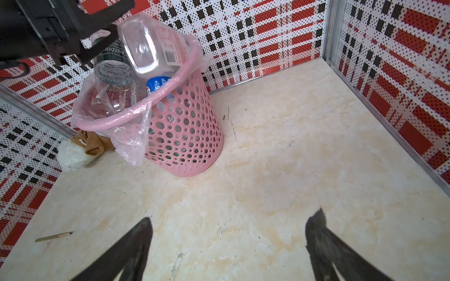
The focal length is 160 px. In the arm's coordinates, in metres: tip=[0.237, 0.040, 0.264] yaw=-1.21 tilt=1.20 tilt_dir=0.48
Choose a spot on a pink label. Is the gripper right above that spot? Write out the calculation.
Pink label: at (174, 46)
Going straight down, the gripper lands at: (270, 267)
Offset right in the image ≈ -0.083 m
Offset up in the image ≈ 0.256 m
Image right, in the arm's axes = (cos(yaw), sin(yaw)) = (cos(-1.21), sin(-1.21)) = (0.353, -0.936)
Image up, in the arm's axes = (-sin(yaw), cos(yaw)) = (0.936, 0.353)
Move = offset right * image right + offset up * image up = -0.083 * (0.353, -0.936) + 0.256 * (0.936, 0.353) = (0.210, 0.168) m
New position = tip + move = (0.237, 0.040) + (0.210, 0.168) = (0.447, 0.208) m
Length of the move = sqrt(0.210^2 + 0.168^2) = 0.269 m
Lined up (within 0.02 m)? 0.269 >= 0.02, so no
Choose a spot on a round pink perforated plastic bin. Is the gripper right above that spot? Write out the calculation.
Round pink perforated plastic bin: at (189, 135)
Going straight down, the gripper lands at: (270, 267)
Offset right in the image ≈ -0.115 m
Offset up in the image ≈ 0.195 m
Image right, in the arm's axes = (cos(yaw), sin(yaw)) = (cos(-1.21), sin(-1.21)) = (0.353, -0.936)
Image up, in the arm's axes = (-sin(yaw), cos(yaw)) = (0.936, 0.353)
Move = offset right * image right + offset up * image up = -0.115 * (0.353, -0.936) + 0.195 * (0.936, 0.353) = (0.142, 0.176) m
New position = tip + move = (0.237, 0.040) + (0.142, 0.176) = (0.379, 0.216) m
Length of the move = sqrt(0.142^2 + 0.176^2) = 0.226 m
Lined up (within 0.02 m)? 0.226 >= 0.02, so no
